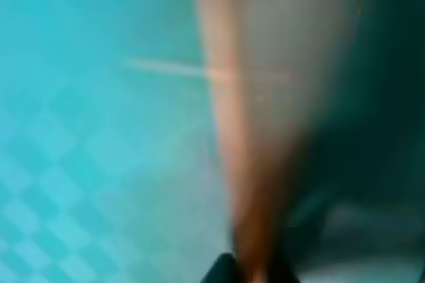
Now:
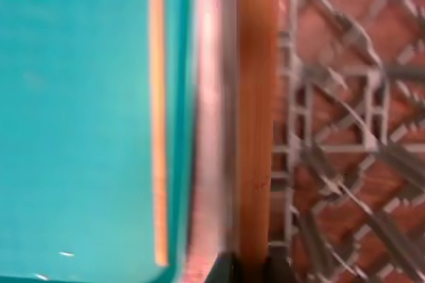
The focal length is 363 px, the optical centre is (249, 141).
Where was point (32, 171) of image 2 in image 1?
[80, 191]
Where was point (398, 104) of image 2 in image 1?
out of view
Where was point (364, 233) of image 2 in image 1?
out of view
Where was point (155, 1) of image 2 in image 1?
out of view
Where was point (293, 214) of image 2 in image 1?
out of view
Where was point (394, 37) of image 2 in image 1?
out of view
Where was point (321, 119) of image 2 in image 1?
out of view
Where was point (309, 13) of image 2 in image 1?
out of view
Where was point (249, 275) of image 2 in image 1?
on the gripper
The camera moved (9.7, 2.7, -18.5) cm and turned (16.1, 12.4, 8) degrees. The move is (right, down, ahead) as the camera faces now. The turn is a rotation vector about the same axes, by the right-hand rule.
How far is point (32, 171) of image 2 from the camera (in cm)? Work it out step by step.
Same point in image 1: (80, 191)
Lens distortion: small
Corrected for the turn = (80, 191) rotated by (-16.1, -12.4, -8) degrees = (-34, 356)
Parallax in y = 356 - 171 = 185 px
Pixels from centre = 356 - 141 = 215 px
Depth = (focal length * move down - pixels from centre * move ahead) / parallax = (363 * 2.7 - 215 * (-18.5)) / 185 = (980.1 - (-3977.5)) / 185 = 4957.6 / 185 = 26.8 cm
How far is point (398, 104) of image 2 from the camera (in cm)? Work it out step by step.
Same point in image 1: out of view, so can't triangulate
Estimated depth ~ 25.0 cm
